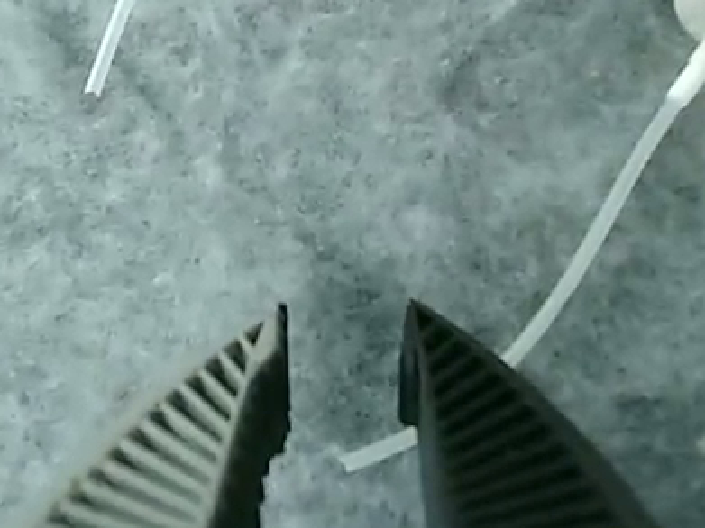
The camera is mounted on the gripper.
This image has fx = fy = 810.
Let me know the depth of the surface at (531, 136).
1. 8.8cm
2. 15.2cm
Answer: 2
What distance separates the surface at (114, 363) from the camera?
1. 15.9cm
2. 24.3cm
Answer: 1
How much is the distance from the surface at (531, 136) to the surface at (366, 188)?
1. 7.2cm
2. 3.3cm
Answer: 2
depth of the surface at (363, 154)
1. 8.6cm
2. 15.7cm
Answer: 2
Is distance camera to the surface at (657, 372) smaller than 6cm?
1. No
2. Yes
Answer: 1
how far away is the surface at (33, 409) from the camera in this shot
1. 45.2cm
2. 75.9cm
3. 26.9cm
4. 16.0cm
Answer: 4
